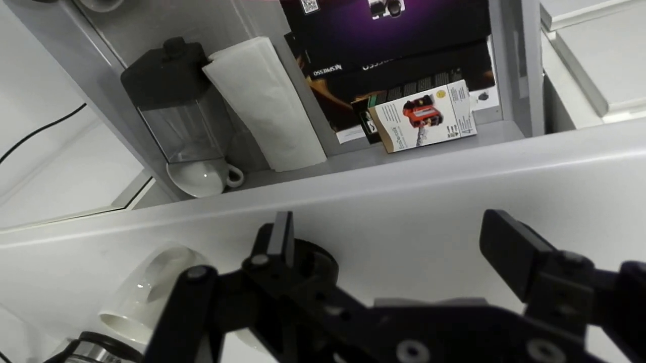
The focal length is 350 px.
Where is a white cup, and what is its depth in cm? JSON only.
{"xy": [199, 177], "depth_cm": 59.2}
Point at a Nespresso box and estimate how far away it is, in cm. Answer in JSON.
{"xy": [383, 35], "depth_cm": 38.9}
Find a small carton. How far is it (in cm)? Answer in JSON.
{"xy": [424, 116], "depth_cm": 41.0}
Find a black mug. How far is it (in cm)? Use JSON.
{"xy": [319, 264], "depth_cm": 30.9}
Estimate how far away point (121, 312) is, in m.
0.347
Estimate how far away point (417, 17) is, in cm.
36.8
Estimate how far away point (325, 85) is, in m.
0.448
